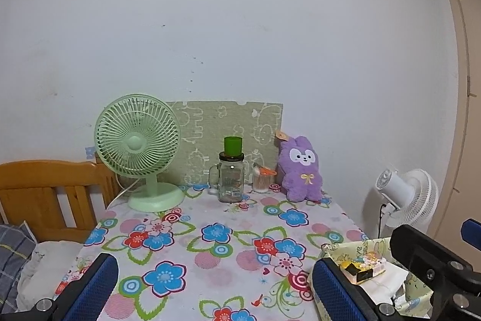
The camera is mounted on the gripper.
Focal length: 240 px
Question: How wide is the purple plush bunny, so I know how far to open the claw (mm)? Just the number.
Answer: 142

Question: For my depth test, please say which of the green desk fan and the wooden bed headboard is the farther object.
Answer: wooden bed headboard

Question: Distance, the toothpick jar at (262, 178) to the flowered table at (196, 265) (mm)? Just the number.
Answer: 384

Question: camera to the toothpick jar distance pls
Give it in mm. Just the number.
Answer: 729

